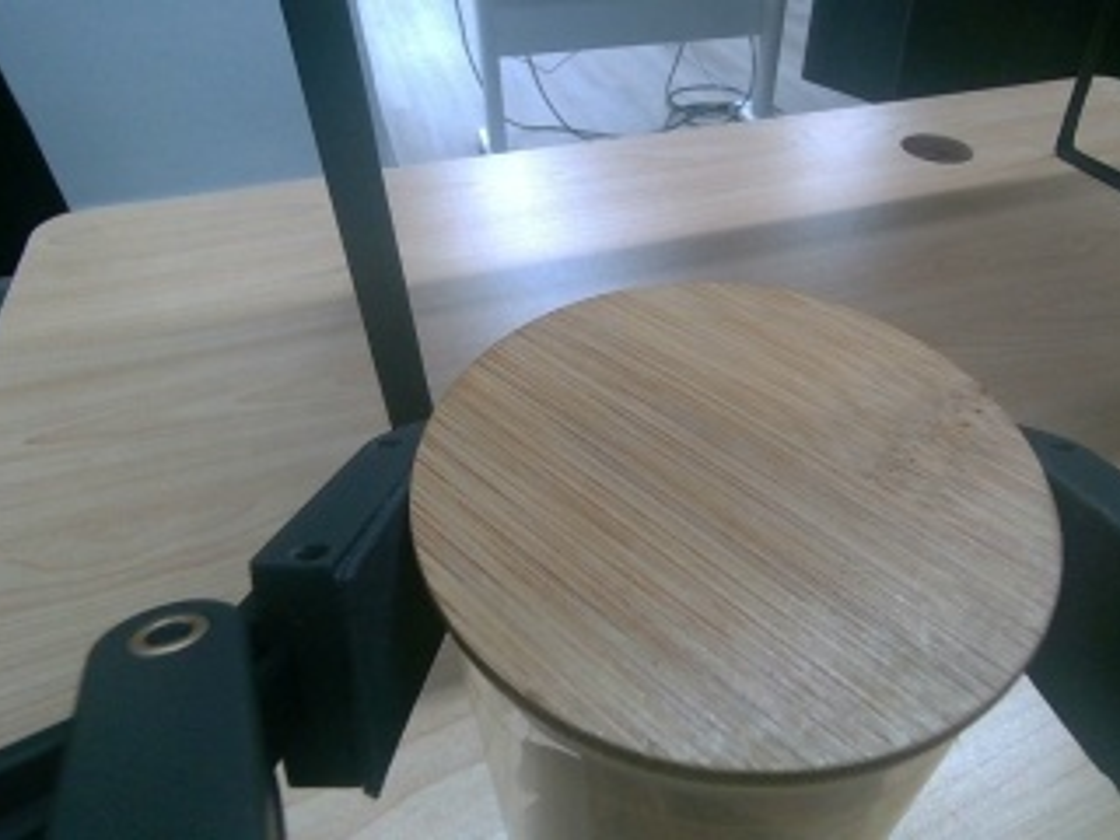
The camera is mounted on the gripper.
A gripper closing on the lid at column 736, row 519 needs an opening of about 53 millimeters.
